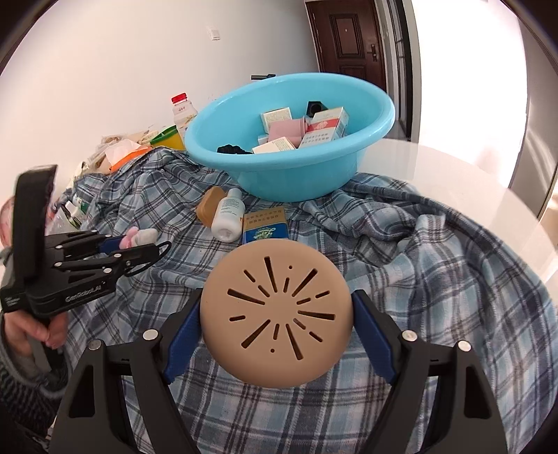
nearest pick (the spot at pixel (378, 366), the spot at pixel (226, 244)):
the spot at pixel (378, 366)
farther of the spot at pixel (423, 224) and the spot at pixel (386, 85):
the spot at pixel (386, 85)
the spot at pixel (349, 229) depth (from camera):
227 mm
